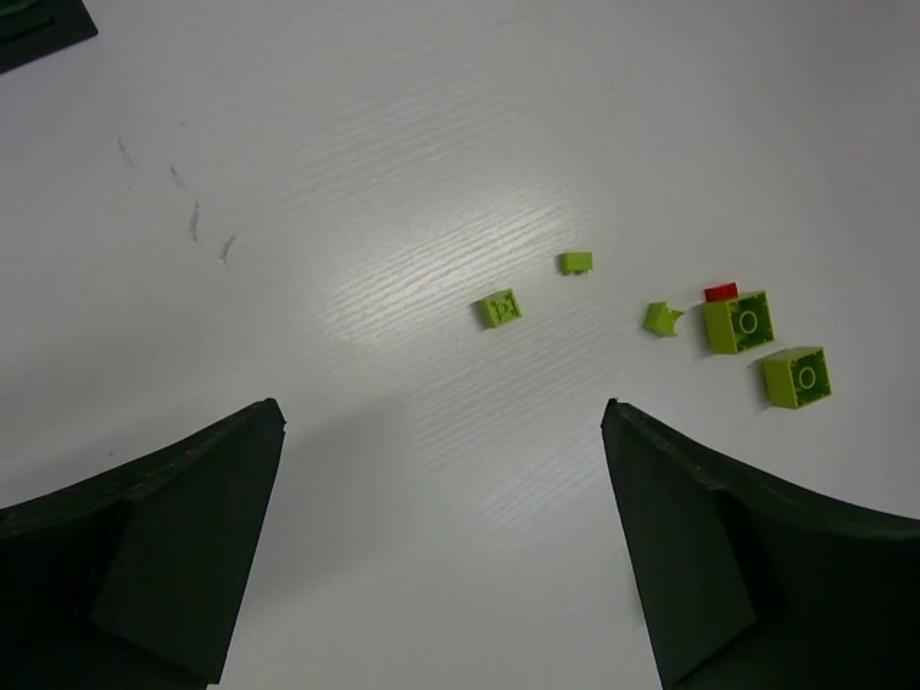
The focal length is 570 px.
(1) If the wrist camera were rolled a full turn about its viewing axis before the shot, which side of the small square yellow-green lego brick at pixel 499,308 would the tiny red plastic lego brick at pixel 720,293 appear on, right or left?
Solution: right
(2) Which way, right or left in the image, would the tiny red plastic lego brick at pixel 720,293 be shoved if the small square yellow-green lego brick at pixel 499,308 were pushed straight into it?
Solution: right
